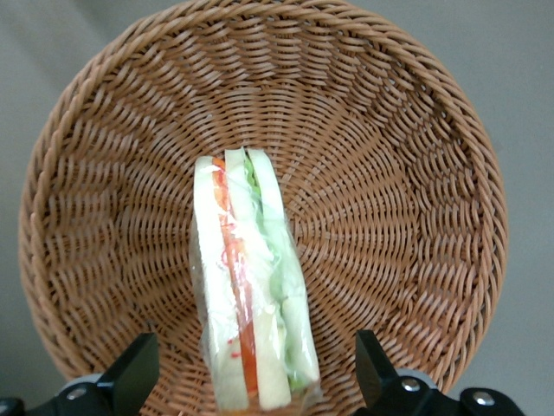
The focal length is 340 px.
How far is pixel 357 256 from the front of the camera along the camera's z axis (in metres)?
0.24

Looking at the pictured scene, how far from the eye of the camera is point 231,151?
21.0 cm

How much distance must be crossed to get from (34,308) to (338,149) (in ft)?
0.71

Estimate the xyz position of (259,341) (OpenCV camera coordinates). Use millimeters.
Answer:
(-9, 55, 143)

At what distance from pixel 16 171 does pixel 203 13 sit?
17.8 centimetres

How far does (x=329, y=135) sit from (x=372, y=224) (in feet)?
0.23

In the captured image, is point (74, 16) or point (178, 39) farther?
point (74, 16)

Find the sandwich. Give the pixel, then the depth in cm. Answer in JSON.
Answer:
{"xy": [249, 287], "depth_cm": 15.7}

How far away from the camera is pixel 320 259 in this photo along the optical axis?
244 mm

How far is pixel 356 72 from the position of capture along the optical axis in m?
0.22

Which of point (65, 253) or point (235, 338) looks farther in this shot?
point (65, 253)

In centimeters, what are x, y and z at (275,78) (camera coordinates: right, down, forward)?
(-0.3, -9.5, 23.6)

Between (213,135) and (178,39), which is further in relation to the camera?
(213,135)

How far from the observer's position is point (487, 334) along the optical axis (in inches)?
10.58

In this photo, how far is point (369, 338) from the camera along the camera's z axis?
0.446 ft

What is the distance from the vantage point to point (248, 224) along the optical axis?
7.06 inches

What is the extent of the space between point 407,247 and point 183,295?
167 millimetres

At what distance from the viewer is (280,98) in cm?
23.6
